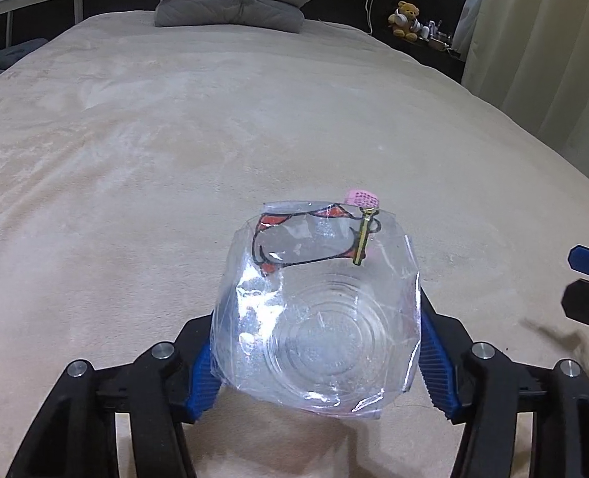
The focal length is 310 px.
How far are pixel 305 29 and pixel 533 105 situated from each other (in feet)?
4.169

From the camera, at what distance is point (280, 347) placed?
85 millimetres

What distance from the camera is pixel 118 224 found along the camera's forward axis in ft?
0.708

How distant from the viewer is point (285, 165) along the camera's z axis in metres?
0.310

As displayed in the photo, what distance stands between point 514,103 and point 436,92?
44.29 inches

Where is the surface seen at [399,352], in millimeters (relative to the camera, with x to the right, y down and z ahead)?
(29, 32, 81)

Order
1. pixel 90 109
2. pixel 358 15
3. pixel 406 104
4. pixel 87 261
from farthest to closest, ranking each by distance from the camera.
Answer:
pixel 358 15, pixel 406 104, pixel 90 109, pixel 87 261

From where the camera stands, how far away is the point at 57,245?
0.188 meters

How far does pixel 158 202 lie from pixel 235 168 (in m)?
0.085

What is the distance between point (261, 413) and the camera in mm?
150

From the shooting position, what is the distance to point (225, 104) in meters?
0.395

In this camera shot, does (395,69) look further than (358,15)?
No

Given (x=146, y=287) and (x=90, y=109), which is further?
(x=90, y=109)

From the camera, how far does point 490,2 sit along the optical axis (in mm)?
1203

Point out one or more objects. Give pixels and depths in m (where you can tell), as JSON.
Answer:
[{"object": "clear plastic cup", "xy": [319, 331]}, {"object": "beige bed", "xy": [171, 138], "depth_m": 0.309}]

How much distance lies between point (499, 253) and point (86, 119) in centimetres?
50.9

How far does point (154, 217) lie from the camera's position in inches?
9.01

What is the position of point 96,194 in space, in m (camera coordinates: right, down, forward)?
(-0.172, -0.034, 0.231)
